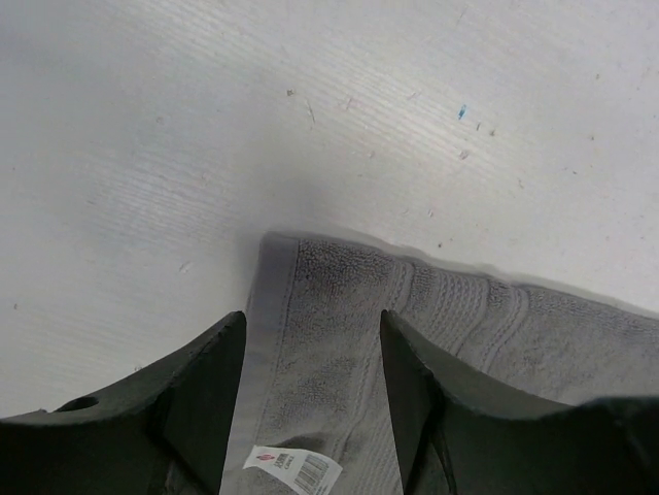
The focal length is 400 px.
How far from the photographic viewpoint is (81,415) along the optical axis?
0.063 metres

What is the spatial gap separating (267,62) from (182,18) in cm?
3.5

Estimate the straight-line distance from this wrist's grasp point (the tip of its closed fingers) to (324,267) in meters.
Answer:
0.052

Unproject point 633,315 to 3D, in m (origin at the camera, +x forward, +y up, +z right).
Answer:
(0.235, -0.038, 0.176)

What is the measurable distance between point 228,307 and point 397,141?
11.4 centimetres

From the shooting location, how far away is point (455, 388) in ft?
0.260

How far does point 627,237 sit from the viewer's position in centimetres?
21.7

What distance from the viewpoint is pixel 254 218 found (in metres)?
0.186

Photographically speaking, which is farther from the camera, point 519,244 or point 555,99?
point 519,244

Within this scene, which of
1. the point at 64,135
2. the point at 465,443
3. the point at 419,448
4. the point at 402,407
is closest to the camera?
the point at 465,443

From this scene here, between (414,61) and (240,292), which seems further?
(240,292)

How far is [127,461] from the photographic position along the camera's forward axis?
0.061 meters

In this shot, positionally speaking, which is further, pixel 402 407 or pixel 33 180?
pixel 33 180

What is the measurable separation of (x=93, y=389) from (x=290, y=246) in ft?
0.416

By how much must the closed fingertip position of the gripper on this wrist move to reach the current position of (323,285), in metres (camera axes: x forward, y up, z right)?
(0.053, 0.007, 0.002)

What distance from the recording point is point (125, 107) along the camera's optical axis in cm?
16.3

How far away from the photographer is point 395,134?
182 mm

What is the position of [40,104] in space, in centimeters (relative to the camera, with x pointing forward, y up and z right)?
(15.8, 5.8, -11.8)

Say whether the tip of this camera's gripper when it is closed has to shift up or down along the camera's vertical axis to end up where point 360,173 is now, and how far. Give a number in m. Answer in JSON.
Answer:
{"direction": "up", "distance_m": 0.060}

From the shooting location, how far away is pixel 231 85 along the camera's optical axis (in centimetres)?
16.5

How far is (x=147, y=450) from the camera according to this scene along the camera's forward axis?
6.7 centimetres

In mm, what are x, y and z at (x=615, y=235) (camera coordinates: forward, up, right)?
(215, 8, 151)

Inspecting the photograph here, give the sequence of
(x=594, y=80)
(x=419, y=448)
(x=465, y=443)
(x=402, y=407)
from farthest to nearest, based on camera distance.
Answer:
(x=594, y=80), (x=402, y=407), (x=419, y=448), (x=465, y=443)

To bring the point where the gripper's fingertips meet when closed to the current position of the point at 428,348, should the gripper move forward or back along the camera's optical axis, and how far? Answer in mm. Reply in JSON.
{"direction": "back", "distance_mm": 42}

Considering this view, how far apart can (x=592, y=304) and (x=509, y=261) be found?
0.064m

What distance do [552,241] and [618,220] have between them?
0.125 ft

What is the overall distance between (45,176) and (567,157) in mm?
239
